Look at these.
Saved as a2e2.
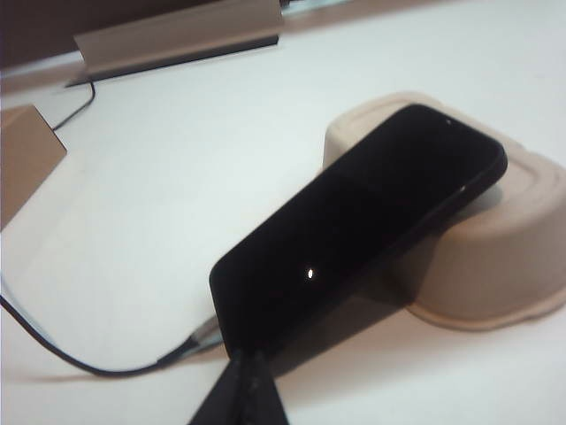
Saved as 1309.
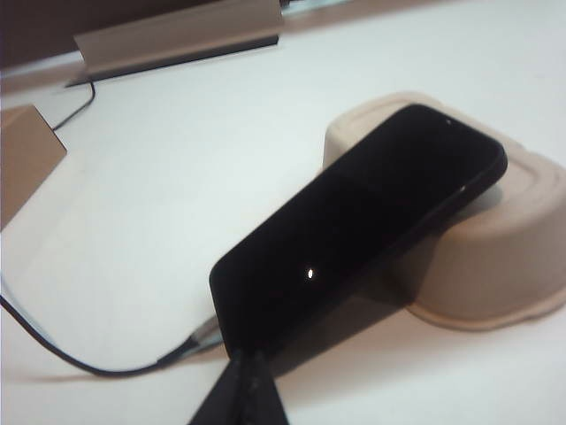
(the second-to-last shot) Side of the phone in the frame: right.
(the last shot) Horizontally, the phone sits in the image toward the right.
